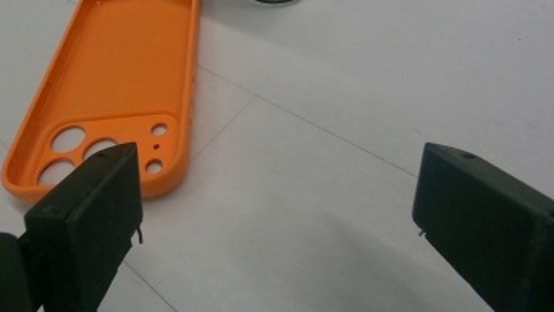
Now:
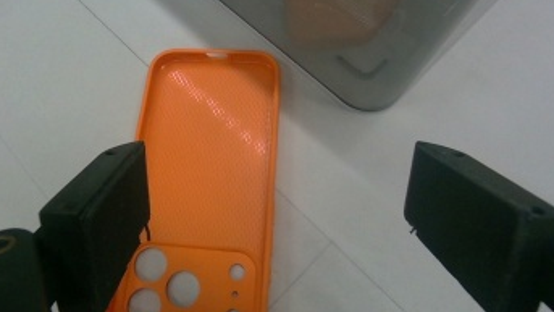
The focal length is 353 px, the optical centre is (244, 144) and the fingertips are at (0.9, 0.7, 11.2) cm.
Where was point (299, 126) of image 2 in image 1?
[219, 23]
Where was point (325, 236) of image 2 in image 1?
[249, 92]
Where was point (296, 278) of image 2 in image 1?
[223, 128]
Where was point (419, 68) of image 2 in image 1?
out of view
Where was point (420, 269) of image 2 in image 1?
[348, 102]
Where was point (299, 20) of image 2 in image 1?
out of view
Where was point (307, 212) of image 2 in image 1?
[230, 78]
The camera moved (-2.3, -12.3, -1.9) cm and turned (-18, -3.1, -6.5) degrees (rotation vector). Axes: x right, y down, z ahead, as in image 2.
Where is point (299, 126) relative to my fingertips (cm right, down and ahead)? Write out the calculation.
Same point in image 1: (219, 23)
Lens distortion: small
Without the rotation = (219, 23) rotated by (18, 3.1, 6.5) degrees = (259, -122)
Parallax in y = -122 - 126 = -248 px
Pixels from centre = -122 - 144 = -266 px
Depth = (focal length * move down - pixels from centre * move ahead) / parallax = (353 * (-12.3) - (-266) * (-1.9)) / (-248) = (-4341.9 - 505.4) / (-248) = -4847.3 / (-248) = 19.5 cm
Right of the camera = (x - centre x) * depth / focal length = (299 - 244) * 19.5 / 353 = 3.0 cm
Down from the camera = (y - centre y) * depth / focal length = (126 - 144) * 19.5 / 353 = -1.0 cm
From the fingertips = (right, down, depth) - fingertips = (3.0, -1.0, 19.5) - (0.9, 0.7, 11.2) = (2.1, -1.7, 8.3) cm
Between the fingers? no
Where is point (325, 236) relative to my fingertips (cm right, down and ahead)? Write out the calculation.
Same point in image 1: (249, 92)
Lens distortion: small
Without the rotation = (249, 92) rotated by (18, 3.1, 6.5) degrees = (283, -29)
Parallax in y = -29 - 236 = -265 px
Pixels from centre = -29 - 144 = -173 px
Depth = (focal length * move down - pixels from centre * move ahead) / parallax = (353 * (-12.3) - (-173) * (-1.9)) / (-265) = (-4341.9 - 328.7) / (-265) = -4670.6 / (-265) = 17.6 cm
Right of the camera = (x - centre x) * depth / focal length = (325 - 244) * 17.6 / 353 = 4.0 cm
Down from the camera = (y - centre y) * depth / focal length = (236 - 144) * 17.6 / 353 = 4.6 cm
From the fingertips = (right, down, depth) - fingertips = (4.0, 4.6, 17.6) - (0.9, 0.7, 11.2) = (3.1, 3.9, 6.4) cm
Between the fingers? no
